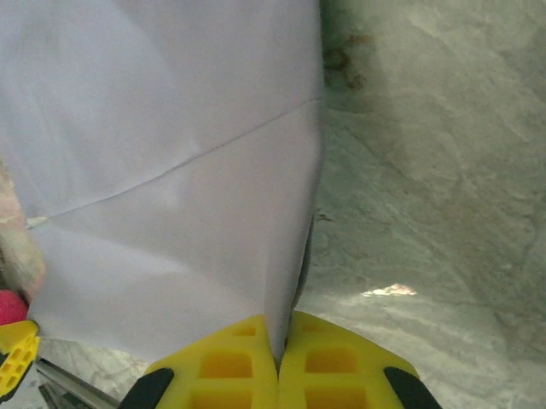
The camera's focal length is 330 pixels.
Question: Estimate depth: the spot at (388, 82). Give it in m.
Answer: The spot at (388, 82) sits about 0.086 meters away.

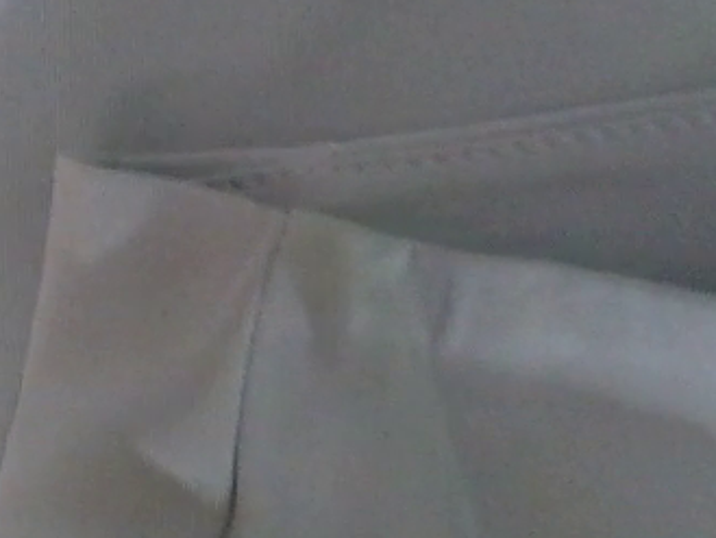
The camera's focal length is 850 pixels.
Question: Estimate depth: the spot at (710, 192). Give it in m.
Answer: The spot at (710, 192) sits about 0.130 meters away.

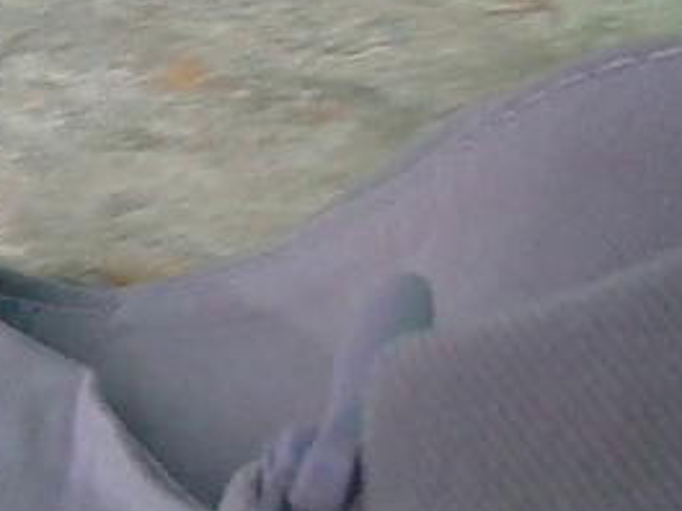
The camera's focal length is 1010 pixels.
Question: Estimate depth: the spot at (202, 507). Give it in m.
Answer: The spot at (202, 507) sits about 0.171 meters away.

